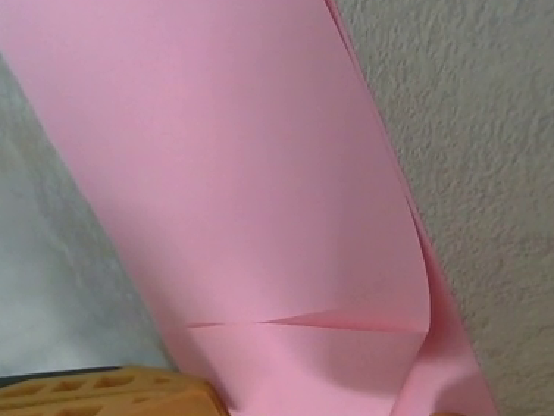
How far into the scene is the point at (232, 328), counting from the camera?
Roughly 12.6cm
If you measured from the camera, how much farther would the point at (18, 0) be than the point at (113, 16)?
Roughly 2.8cm
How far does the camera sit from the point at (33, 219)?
Roughly 20.0cm
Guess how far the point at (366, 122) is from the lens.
Roughly 7.5cm
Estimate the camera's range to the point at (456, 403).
Roughly 8.3cm
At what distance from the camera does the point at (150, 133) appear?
Roughly 11.9cm
